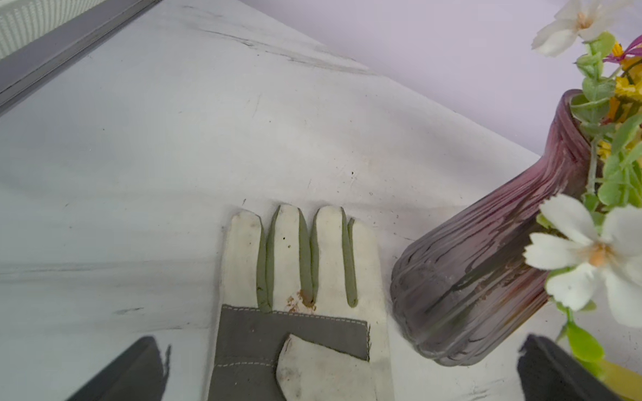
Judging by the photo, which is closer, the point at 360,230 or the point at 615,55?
the point at 615,55

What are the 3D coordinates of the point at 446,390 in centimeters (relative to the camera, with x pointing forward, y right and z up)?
(32.1, 10.7, -14.7)

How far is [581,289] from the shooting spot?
0.125 meters

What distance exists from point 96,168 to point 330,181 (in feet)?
0.701

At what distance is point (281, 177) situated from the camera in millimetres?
383

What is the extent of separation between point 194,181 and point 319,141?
14.9 centimetres

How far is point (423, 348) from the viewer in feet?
1.045

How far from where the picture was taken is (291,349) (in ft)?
0.944

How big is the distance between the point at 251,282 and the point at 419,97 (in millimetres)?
391

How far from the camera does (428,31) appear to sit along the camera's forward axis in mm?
501

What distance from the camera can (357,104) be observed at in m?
0.492

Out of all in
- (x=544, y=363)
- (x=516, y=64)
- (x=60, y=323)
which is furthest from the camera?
(x=516, y=64)

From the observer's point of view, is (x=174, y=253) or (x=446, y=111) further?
(x=446, y=111)

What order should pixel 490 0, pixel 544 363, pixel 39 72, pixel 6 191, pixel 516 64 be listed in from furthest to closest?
pixel 516 64 > pixel 490 0 > pixel 39 72 > pixel 6 191 > pixel 544 363

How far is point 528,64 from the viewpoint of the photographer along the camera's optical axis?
0.500 meters

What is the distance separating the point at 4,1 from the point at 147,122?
0.242 m

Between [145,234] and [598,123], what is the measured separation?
0.312m

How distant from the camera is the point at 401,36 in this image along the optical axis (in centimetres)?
51.5

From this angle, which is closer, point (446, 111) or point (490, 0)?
point (490, 0)

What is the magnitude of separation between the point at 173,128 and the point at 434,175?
1.029 ft

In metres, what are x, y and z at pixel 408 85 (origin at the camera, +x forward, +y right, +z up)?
(0.565, 0.143, 0.175)

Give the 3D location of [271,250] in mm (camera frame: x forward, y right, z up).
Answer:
(326, -41, -38)

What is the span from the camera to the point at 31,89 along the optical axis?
33.9cm
